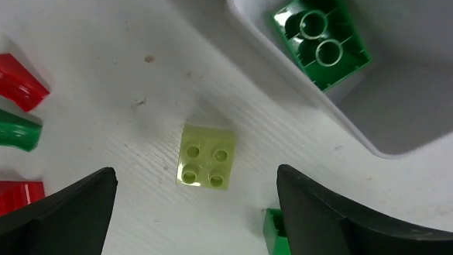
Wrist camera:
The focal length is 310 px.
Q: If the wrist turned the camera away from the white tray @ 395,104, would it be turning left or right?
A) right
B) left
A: B)
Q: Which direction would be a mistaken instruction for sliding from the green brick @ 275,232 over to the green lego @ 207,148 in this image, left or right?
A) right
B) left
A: A)
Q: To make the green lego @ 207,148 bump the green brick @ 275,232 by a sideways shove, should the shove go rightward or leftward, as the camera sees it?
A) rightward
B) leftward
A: A)
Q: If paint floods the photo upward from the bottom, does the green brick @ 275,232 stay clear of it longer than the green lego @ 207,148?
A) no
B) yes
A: A)
